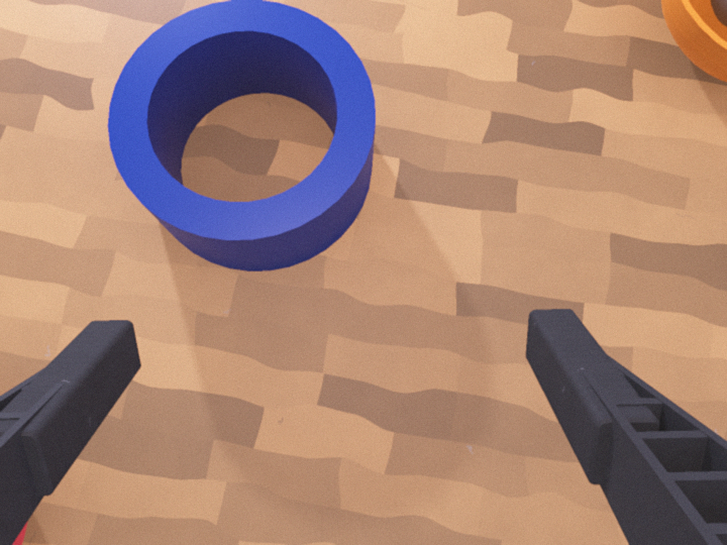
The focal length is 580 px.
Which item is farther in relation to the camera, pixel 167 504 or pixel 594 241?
pixel 594 241

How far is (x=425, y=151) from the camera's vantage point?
11.14 inches

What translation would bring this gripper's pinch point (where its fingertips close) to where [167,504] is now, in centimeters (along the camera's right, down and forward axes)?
(-7.4, 8.1, 10.8)

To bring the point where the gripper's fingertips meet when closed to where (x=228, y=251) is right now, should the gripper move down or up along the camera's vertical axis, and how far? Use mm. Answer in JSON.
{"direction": "up", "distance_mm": 24}

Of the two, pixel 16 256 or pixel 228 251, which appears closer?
pixel 228 251

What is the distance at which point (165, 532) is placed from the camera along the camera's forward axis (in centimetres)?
23.9

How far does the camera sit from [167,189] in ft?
0.738

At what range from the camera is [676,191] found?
28.0 centimetres

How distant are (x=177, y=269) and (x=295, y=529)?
0.407ft

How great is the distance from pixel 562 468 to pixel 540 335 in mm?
152

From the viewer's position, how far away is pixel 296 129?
285 millimetres

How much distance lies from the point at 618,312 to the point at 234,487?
0.186 meters

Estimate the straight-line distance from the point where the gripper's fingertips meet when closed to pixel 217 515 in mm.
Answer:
147

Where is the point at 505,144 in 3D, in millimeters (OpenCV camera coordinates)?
(69, -62, 285)

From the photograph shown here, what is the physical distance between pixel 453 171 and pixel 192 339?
14.5 cm

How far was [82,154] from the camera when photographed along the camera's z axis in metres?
0.279

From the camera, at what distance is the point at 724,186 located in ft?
0.923

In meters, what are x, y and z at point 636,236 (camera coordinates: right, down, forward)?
(0.129, -0.017, 0.274)

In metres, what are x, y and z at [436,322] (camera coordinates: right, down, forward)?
(0.033, 0.023, 0.263)

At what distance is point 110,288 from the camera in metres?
0.264

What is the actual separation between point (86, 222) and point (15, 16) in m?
0.121

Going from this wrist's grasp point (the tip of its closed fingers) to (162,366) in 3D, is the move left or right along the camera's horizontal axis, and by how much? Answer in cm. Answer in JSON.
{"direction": "left", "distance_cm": 8.1}

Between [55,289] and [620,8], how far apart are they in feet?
1.027

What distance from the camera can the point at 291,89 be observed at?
28.1cm

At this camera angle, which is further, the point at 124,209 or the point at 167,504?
the point at 124,209
